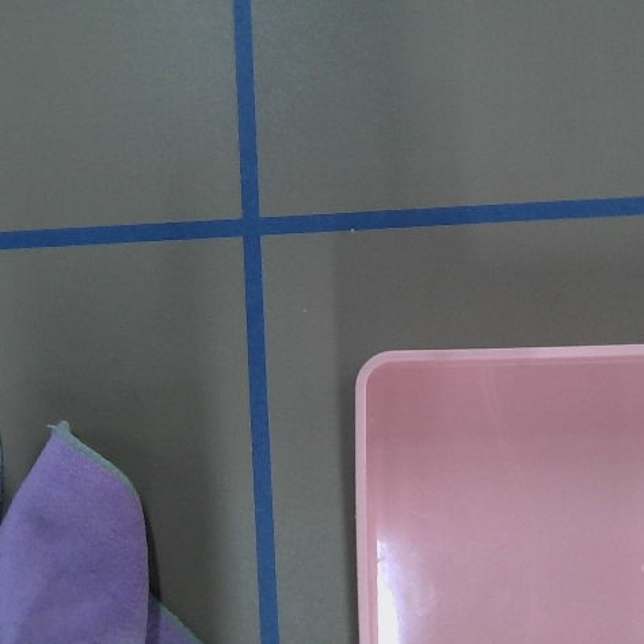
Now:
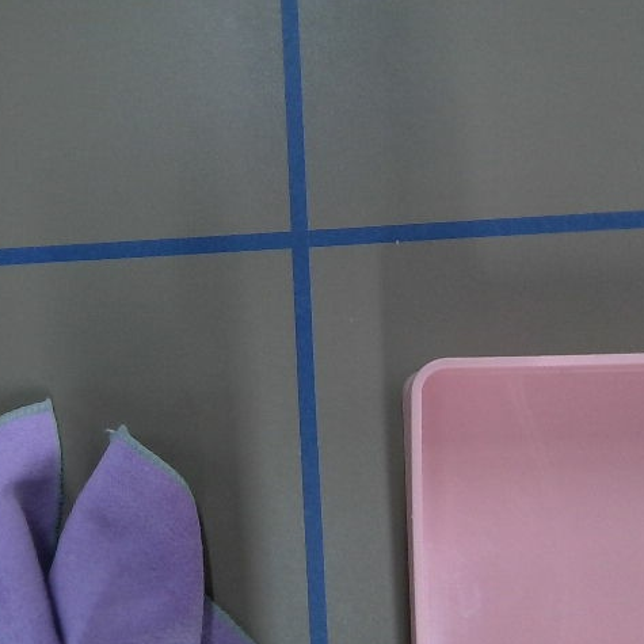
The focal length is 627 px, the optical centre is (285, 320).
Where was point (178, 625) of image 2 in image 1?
[119, 630]
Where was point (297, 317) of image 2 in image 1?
[248, 308]
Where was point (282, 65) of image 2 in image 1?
[233, 44]
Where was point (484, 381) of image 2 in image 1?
[440, 374]
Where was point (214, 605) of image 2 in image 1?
[162, 606]
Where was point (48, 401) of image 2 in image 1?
out of view
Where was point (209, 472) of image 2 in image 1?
[156, 469]
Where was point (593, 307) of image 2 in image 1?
[551, 298]
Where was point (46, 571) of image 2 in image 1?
out of view
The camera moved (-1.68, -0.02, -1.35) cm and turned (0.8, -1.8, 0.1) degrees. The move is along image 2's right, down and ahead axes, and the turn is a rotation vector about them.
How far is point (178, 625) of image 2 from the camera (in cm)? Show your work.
Match in image 1: (119, 630)
Lens distortion: small
With the camera's turn undone = (119, 630) rotated by (-0.8, 1.8, -0.1) degrees = (139, 639)
Disparity in x = 139 - 178 = -39 px
Pixels from centre = 139 - 285 = -146 px
Depth = (focal length * move right - pixels from centre * move ahead) / disparity = (627 * (-1.68) - (-146) * (-1.35)) / (-39) = (-1053.36 - 197.1) / (-39) = -1250.46 / (-39) = 32.1 cm
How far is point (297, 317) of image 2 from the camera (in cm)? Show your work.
Match in image 1: (248, 308)
Lens distortion: small
With the camera's turn undone = (248, 308) rotated by (-0.8, 1.8, -0.1) degrees = (268, 317)
Disparity in x = 268 - 297 = -29 px
Pixels from centre = 268 - 285 = -17 px
Depth = (focal length * move right - pixels from centre * move ahead) / disparity = (627 * (-1.68) - (-17) * (-1.35)) / (-29) = (-1053.36 - 22.95) / (-29) = -1076.31 / (-29) = 37.1 cm
